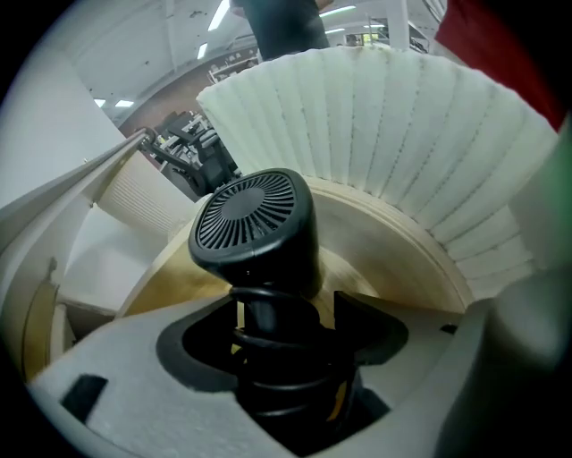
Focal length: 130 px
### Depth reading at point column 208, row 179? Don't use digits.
one hundred ten centimetres

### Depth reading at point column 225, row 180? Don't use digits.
one hundred twenty-two centimetres

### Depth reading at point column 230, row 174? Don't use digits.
one hundred twenty-two centimetres

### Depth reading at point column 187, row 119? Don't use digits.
two hundred twenty-two centimetres

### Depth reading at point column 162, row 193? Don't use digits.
forty-six centimetres

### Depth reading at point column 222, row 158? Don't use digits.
one hundred seven centimetres

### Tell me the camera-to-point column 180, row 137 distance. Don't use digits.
one hundred eighteen centimetres

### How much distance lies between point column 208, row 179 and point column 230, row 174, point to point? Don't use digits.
twenty-one centimetres

